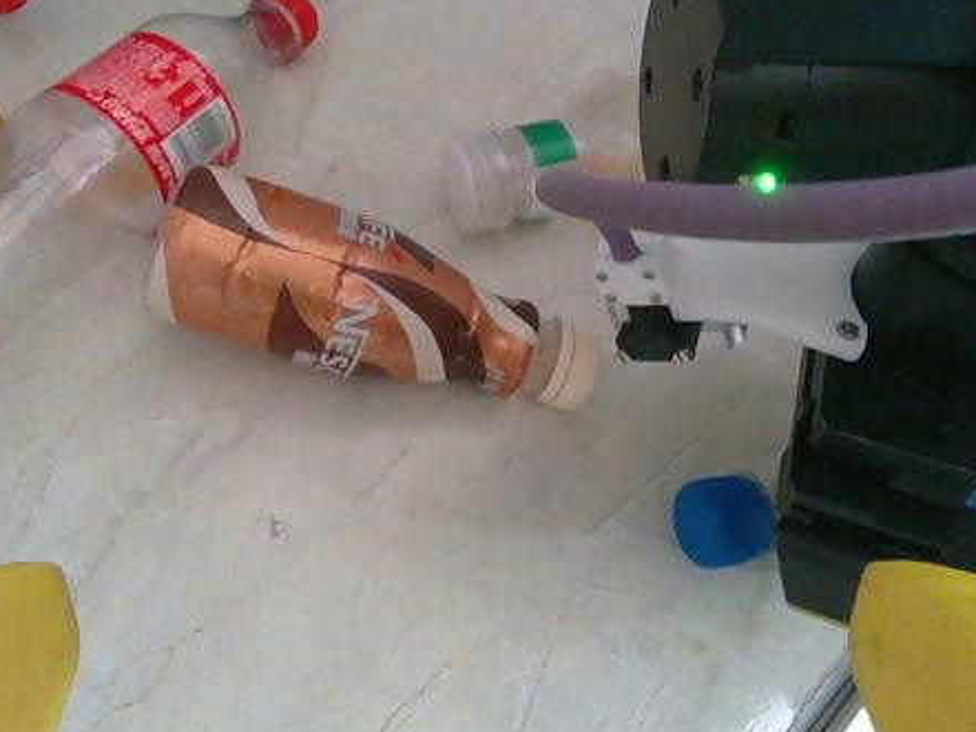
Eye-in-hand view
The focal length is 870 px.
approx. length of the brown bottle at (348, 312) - 163 millimeters
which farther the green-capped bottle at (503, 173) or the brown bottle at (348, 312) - The green-capped bottle
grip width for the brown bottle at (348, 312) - 52 millimeters
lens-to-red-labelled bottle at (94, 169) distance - 303 millimeters
